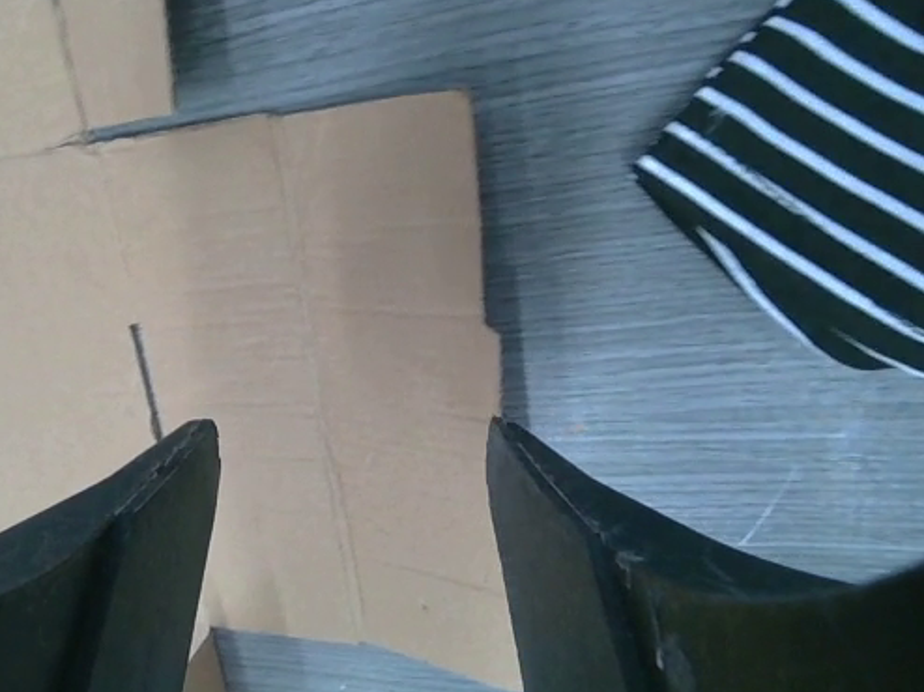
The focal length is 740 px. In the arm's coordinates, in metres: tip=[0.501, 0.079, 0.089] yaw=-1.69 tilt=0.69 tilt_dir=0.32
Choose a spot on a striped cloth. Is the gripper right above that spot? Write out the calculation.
Striped cloth: pixel (808, 167)
Where the gripper would land: (429, 343)
Error right in the picture: about 0.087 m
Error up in the picture: about 0.052 m
Picture right, in the arm's axes = (cos(yaw), sin(yaw)) = (cos(-1.69), sin(-1.69)) = (-0.119, -0.993)
Picture up, in the arm's axes = (-sin(yaw), cos(yaw)) = (0.993, -0.119)
Move = error right * picture right + error up * picture up = 0.087 * (-0.119, -0.993) + 0.052 * (0.993, -0.119) = (0.041, -0.093) m
New position = tip + move = (0.501, 0.079) + (0.041, -0.093) = (0.542, -0.014) m
Distance to move = sqrt(0.041^2 + (-0.093)^2) = 0.102 m
Lined up (within 0.02 m)? 0.102 >= 0.02, so no
